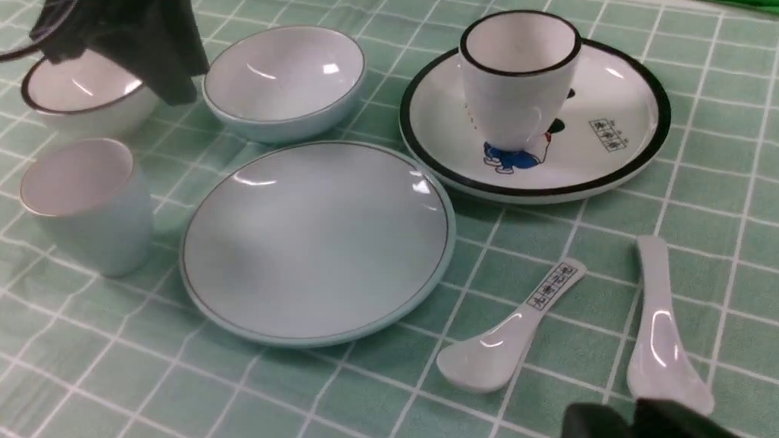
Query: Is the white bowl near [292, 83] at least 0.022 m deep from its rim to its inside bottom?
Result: Yes
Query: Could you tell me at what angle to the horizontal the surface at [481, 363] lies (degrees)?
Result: 20 deg
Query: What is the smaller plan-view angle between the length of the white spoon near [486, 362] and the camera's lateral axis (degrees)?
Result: 43 deg
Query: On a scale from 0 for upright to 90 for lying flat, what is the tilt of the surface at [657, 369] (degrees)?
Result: 89 deg
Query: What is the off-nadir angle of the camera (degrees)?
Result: 44 deg
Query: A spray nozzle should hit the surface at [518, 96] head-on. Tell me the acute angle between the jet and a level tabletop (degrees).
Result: 12 deg
